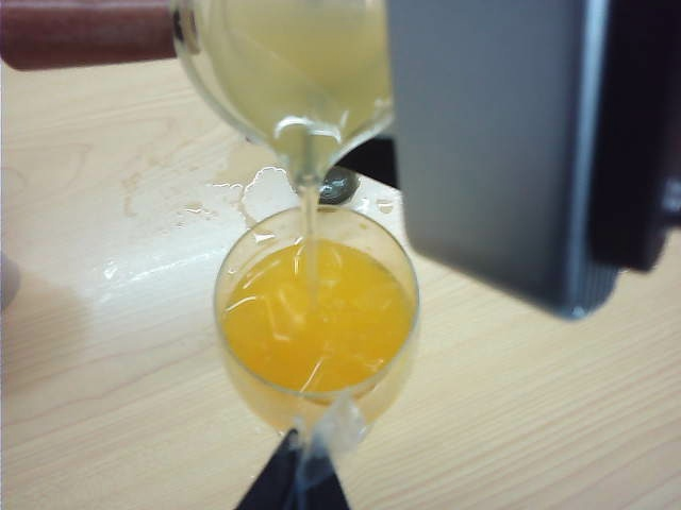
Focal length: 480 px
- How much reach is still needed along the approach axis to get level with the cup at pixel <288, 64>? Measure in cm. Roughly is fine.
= 7
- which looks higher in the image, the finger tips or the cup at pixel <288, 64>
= the cup at pixel <288, 64>
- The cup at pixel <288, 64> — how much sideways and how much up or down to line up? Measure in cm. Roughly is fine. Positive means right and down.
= (-1, -6)
